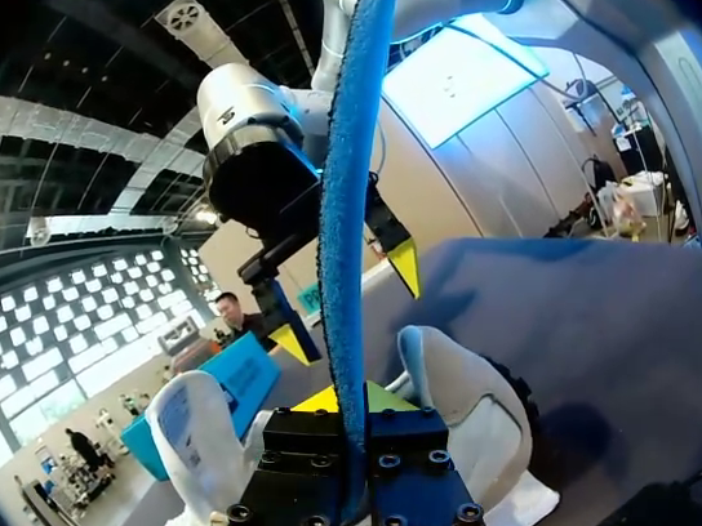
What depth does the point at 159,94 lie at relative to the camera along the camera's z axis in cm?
318.6

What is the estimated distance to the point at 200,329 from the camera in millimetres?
3331

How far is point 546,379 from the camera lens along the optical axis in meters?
0.155

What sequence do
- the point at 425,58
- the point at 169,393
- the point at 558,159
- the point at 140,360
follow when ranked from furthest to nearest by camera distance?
the point at 140,360 > the point at 558,159 > the point at 425,58 > the point at 169,393

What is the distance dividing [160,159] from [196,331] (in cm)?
379.6

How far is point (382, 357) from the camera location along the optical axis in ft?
1.299

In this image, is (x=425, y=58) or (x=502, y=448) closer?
(x=502, y=448)

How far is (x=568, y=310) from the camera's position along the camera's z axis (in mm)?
199

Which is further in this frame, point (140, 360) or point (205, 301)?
point (205, 301)

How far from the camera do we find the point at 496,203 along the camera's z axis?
1963mm

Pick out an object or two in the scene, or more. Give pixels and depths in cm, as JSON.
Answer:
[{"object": "blue-edged insole", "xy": [349, 221], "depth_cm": 5.5}]

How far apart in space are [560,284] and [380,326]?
36.2cm

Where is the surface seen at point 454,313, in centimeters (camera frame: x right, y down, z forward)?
(15.2, 7.3, 37.4)

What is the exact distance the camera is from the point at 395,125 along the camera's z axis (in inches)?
75.72

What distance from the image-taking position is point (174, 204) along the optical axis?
6.035m

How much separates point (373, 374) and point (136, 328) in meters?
6.911

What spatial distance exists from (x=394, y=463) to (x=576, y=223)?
2.735 m

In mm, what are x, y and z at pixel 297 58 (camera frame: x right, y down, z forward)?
(-1077, -4086, 4235)
